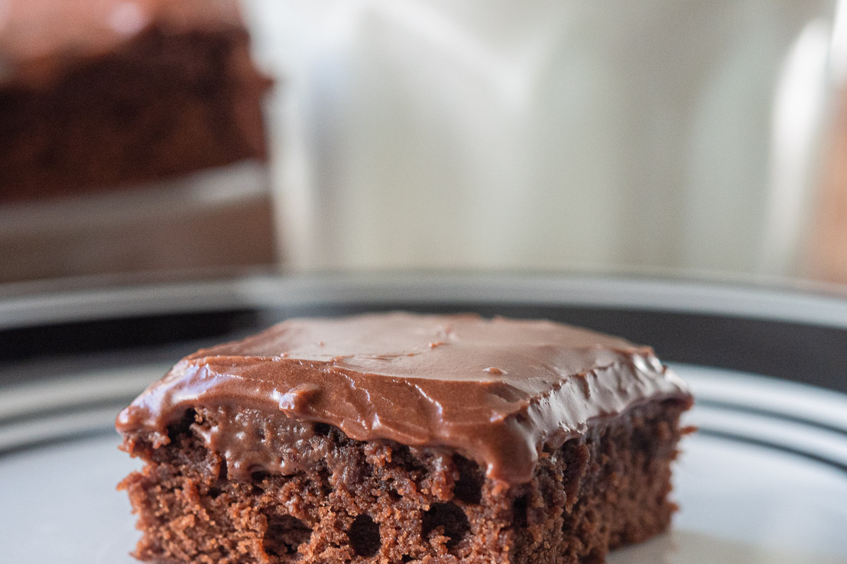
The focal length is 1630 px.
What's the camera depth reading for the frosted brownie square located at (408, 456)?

20.8 centimetres

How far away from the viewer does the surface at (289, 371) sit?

21.3 centimetres

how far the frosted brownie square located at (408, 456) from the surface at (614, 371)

3.5 centimetres

